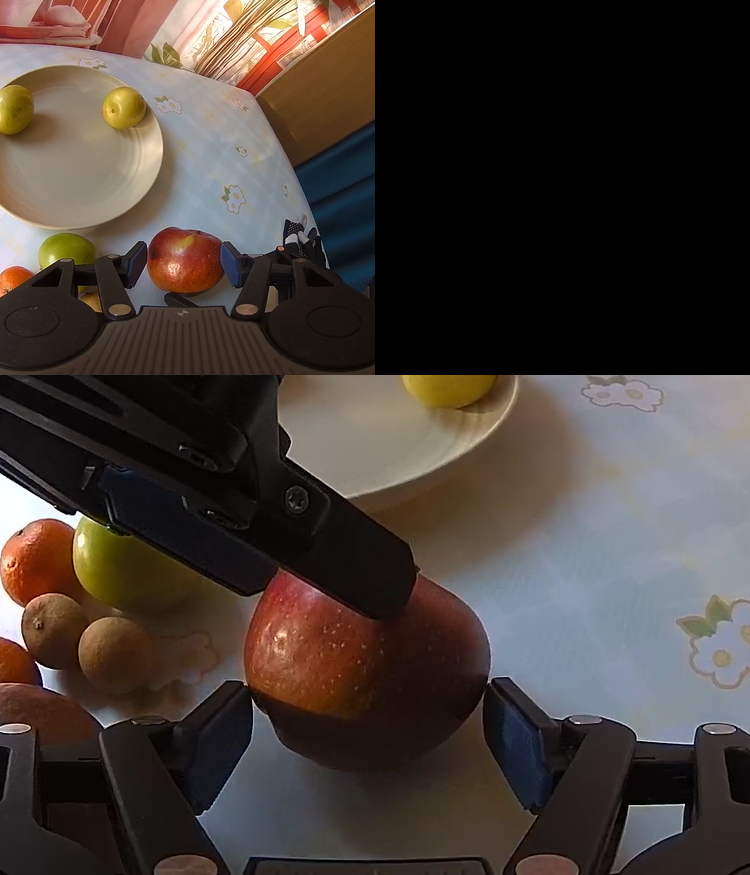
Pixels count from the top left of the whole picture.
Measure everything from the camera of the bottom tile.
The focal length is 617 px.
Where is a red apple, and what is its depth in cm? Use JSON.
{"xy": [366, 681], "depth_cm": 12.0}
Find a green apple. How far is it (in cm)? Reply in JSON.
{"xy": [124, 574], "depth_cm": 20.2}
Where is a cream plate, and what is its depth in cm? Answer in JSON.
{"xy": [362, 434], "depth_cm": 28.6}
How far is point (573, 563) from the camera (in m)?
0.224
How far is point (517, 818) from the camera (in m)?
0.158
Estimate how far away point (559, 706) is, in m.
0.182
